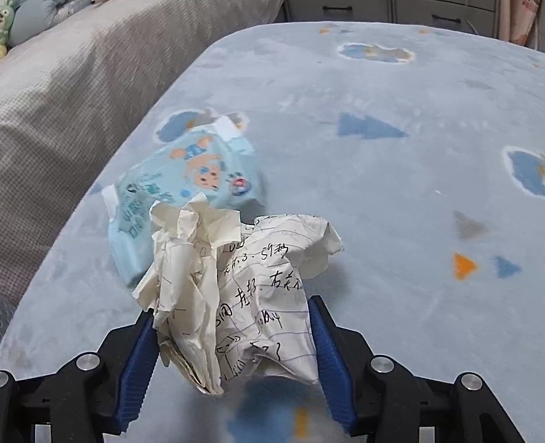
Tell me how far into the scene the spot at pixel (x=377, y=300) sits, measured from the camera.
5.9 in.

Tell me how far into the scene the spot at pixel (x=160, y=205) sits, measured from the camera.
4.5 in.

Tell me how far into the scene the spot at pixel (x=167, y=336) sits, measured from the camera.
3.9 in.

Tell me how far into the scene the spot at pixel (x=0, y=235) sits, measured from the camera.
13.5 in.

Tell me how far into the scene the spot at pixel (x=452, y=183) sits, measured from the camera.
7.3 in.

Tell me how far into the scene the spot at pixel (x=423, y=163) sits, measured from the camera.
7.8 in.

